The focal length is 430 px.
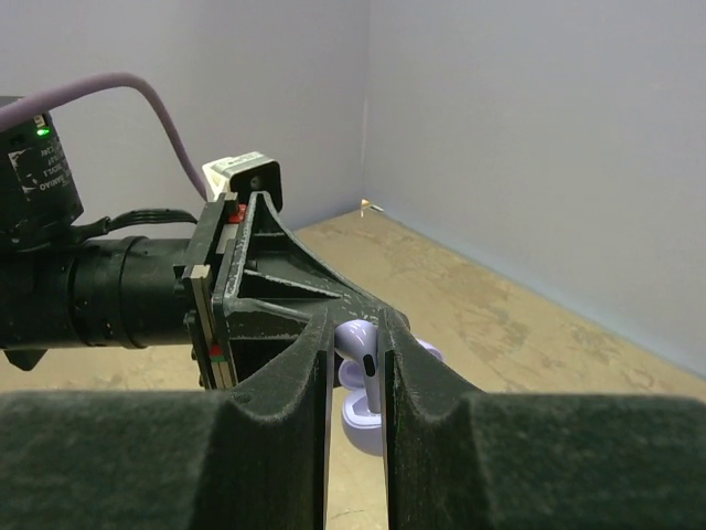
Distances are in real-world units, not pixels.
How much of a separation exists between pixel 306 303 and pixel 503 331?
17.50 inches

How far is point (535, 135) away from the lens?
0.606m

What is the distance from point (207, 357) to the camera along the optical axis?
0.637 ft

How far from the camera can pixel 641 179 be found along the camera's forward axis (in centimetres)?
52.0

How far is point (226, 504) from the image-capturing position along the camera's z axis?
0.041 metres

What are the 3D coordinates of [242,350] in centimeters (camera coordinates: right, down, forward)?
(-5.5, 3.7, 20.3)

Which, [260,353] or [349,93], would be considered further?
[349,93]

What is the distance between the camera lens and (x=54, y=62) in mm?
511

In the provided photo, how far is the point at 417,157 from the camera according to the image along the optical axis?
0.795 meters

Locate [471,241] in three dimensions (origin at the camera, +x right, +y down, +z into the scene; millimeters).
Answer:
(195, -52, 760)

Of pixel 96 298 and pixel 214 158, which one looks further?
pixel 214 158

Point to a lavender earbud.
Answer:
(371,373)

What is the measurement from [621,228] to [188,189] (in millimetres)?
629

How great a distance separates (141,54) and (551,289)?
669 millimetres

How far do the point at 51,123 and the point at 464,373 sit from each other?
45.8 centimetres

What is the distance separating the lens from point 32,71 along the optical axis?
502 millimetres

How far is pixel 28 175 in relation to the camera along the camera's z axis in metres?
0.179
